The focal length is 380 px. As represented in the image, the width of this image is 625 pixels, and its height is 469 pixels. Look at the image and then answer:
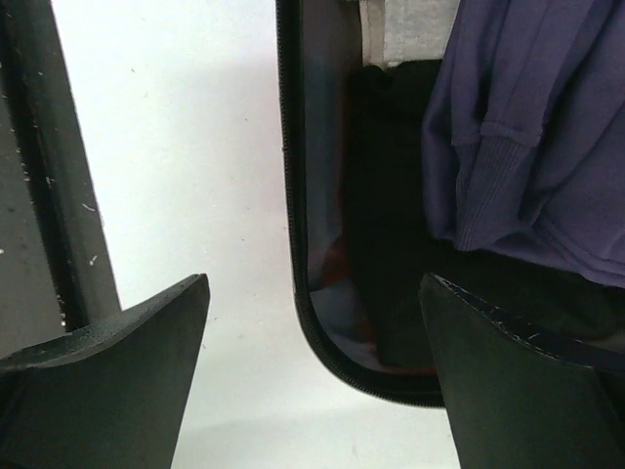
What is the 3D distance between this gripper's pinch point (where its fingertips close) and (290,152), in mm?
60

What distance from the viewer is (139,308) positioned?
106mm

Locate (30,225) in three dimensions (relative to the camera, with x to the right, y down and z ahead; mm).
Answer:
(-208, -9, 275)

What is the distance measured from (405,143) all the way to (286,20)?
0.310ft

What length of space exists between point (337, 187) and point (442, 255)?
73 millimetres

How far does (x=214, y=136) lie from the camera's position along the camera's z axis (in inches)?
10.98

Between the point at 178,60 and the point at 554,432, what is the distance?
29.3 centimetres

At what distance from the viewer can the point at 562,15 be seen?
161mm

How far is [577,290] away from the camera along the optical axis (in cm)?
22.9

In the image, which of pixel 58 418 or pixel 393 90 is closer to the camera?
pixel 58 418

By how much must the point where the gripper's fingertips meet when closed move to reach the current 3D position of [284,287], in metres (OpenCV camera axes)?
(-0.024, 0.023, 0.152)

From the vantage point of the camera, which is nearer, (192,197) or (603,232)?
(603,232)

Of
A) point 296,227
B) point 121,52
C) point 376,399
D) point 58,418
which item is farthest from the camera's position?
point 376,399

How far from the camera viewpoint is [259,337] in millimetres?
305

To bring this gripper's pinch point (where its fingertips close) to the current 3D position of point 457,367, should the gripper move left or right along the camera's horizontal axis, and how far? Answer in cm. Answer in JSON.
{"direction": "right", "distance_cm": 4.2}

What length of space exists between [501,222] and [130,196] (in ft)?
0.82

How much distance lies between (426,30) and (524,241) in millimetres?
130

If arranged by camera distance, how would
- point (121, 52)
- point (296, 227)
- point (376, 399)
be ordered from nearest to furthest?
point (296, 227), point (121, 52), point (376, 399)

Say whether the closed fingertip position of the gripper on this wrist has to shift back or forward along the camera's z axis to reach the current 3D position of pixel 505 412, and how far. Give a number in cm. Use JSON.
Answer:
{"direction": "back", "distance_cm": 6.7}

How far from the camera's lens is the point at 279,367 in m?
0.31

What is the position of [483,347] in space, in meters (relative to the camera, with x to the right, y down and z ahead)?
(0.041, 0.027, 0.093)

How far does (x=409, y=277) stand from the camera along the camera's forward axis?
0.715ft

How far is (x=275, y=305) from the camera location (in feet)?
0.99

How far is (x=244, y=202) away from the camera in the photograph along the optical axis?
0.29 meters

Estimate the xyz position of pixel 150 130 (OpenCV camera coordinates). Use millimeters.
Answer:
(-120, -77, 274)

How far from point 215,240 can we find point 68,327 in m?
0.13

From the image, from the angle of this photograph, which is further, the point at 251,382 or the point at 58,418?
the point at 251,382
